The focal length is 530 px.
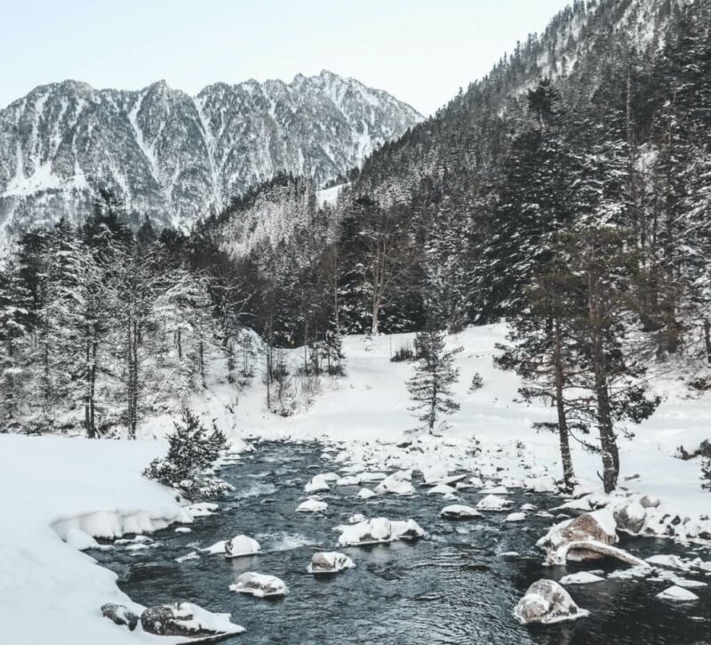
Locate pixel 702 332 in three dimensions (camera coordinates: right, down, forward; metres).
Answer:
(20.51, 0.58, 31.03)

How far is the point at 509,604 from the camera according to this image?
36.4 ft

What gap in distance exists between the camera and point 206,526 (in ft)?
56.9

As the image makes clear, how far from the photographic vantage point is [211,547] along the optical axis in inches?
587

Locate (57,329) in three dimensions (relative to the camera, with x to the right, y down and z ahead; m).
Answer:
(-20.30, 0.48, 35.75)

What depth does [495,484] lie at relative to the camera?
22.0m

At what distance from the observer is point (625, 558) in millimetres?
13008

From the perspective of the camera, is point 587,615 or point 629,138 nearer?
point 587,615

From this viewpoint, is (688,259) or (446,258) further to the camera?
(446,258)

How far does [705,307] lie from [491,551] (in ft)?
67.3

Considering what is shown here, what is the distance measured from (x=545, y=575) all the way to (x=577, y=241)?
11572mm

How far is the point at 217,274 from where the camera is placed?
57062mm

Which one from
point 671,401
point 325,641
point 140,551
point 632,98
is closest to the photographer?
point 325,641

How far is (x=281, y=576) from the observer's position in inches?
505

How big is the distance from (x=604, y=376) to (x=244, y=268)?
176ft

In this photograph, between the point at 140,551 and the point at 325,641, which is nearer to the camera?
the point at 325,641

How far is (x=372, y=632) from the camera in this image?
391 inches

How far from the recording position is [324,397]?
144 ft

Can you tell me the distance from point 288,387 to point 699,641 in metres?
39.0

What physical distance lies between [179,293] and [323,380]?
14283 millimetres

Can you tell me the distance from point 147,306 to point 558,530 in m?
30.7

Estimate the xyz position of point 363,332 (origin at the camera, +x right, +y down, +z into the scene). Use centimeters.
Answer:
(93, 107, 5756)

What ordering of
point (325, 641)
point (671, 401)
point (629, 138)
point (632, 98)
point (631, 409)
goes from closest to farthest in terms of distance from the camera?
point (325, 641) < point (631, 409) < point (671, 401) < point (629, 138) < point (632, 98)
